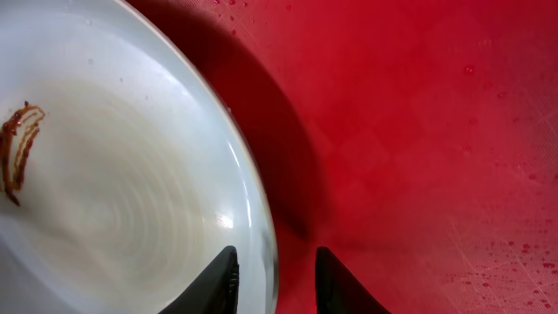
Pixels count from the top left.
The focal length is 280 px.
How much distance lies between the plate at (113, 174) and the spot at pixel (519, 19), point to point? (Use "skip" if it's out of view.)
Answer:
About 141 mm.
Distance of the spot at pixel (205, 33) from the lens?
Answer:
About 95 mm.
